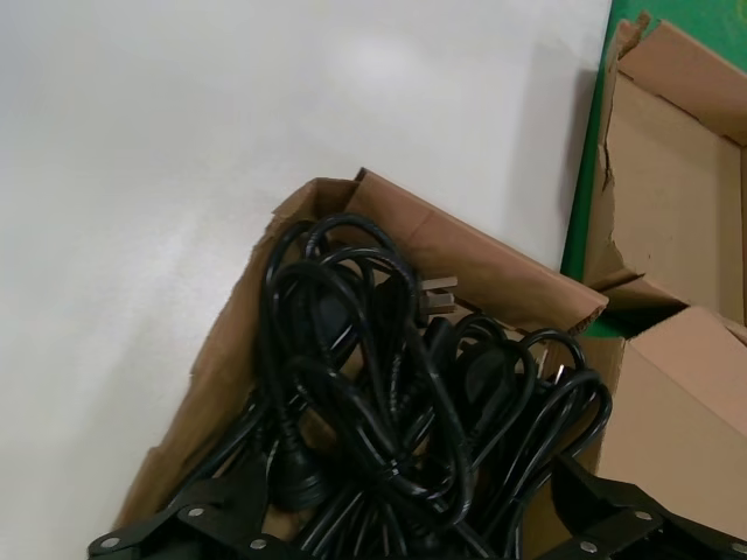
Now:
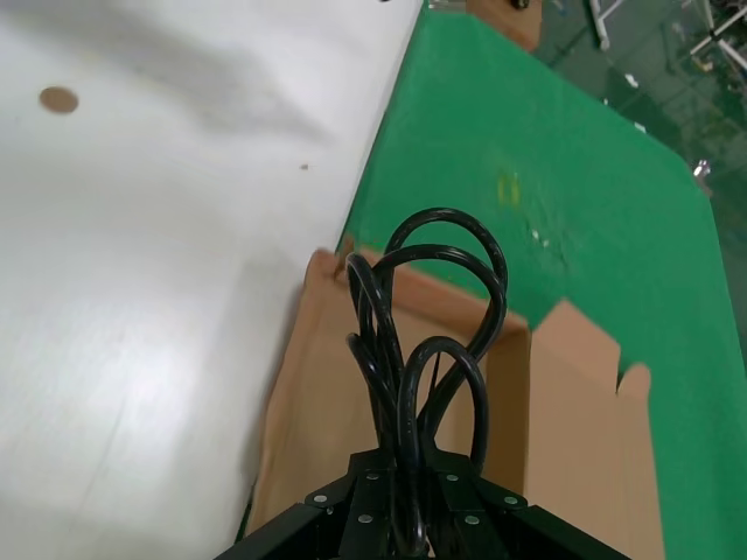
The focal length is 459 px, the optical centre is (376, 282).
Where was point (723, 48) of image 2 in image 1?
out of view
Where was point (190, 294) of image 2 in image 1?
[499, 64]
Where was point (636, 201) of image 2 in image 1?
out of view
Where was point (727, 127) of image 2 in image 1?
out of view
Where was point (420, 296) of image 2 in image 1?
[698, 81]
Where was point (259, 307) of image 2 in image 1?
[552, 83]
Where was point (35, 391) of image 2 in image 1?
[406, 120]
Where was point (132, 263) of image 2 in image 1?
[452, 32]
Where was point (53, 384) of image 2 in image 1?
[416, 117]
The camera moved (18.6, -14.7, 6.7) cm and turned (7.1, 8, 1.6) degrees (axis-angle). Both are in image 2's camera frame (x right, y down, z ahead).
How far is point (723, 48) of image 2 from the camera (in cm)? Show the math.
Match in image 1: out of view, so can't triangulate
Depth by eye ≈ 350.8 cm
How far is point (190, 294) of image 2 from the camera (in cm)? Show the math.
Match in image 1: (499, 64)
Lens distortion: small
Without the rotation = (499, 64) rotated by (-7.1, -8, -1.6) degrees = (423, 132)
Shift in x = 423 - 190 = 233 px
Pixels from centre = 423 - 376 = 47 px
Depth = (focal length · move right - pixels from centre · move ahead) / shift = (459 · 18.6 - 47 · 6.7) / 233 = (8537.4 - 314.9) / 233 = 8222.5 / 233 = 35.3 cm
